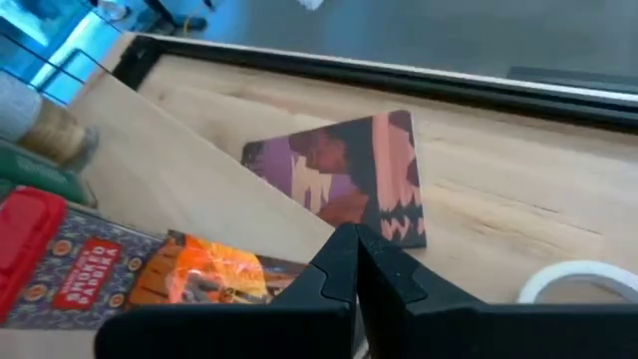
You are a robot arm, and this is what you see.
<question>Calculate the end-effector-frame translation, excluding approach, that aligns the gripper with the white tape roll at [599, 273].</question>
<answer>0.199 m to the right, 0.096 m down</answer>
<question>Along the gripper's pointing direction, how far is the fingertip plane from the dark reddish printed card at [342, 166]?</question>
<answer>about 0.258 m</answer>
<question>Along the approach axis, how far is the white tape roll at [599, 273] ahead of the jaws?</question>
<answer>about 0.107 m</answer>
<question>Follow the gripper's pointing line: does it get within 0.028 m of the dark reddish printed card at [342, 166]?</question>
<answer>nope</answer>
